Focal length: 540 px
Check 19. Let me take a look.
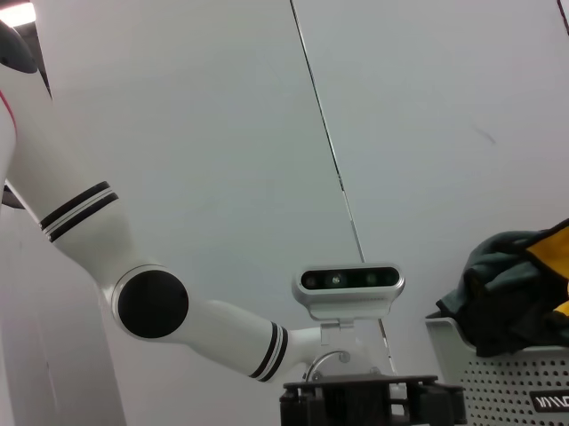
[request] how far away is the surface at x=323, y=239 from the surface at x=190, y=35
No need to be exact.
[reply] 369 mm
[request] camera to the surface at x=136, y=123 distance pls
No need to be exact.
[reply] 826 mm
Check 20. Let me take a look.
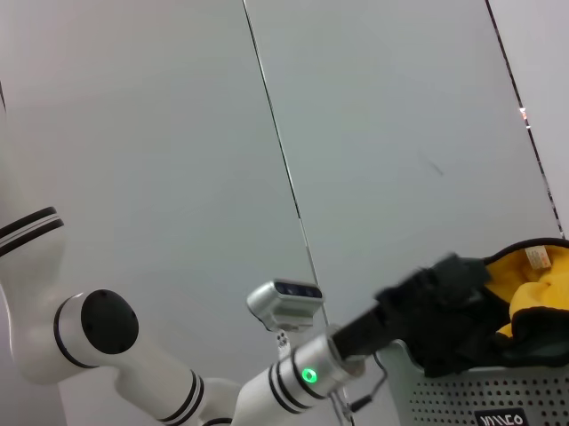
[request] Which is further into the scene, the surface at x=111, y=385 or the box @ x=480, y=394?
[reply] The surface at x=111, y=385
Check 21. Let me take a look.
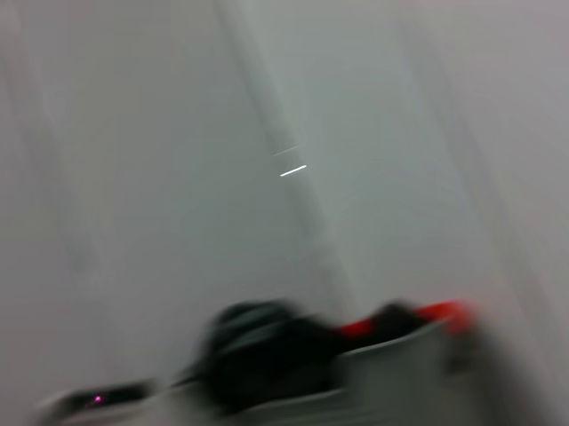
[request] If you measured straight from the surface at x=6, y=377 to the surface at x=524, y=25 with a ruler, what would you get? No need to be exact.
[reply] 758 mm
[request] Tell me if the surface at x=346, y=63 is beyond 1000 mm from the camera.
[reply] No
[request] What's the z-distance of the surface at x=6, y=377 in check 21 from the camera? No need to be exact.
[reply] 737 mm
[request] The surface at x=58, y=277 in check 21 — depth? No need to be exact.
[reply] 783 mm
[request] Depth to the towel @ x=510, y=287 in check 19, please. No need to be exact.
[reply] 607 mm
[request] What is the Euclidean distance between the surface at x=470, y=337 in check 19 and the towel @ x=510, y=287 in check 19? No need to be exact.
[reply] 72 mm
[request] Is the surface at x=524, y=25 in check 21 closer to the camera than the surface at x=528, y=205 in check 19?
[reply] Yes
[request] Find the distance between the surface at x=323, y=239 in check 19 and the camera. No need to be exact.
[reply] 809 mm
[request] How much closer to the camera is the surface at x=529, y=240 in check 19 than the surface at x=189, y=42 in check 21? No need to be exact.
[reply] 109 mm
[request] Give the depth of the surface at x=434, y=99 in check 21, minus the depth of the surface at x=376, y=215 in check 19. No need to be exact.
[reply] -226 mm
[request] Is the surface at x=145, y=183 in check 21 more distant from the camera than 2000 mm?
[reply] No
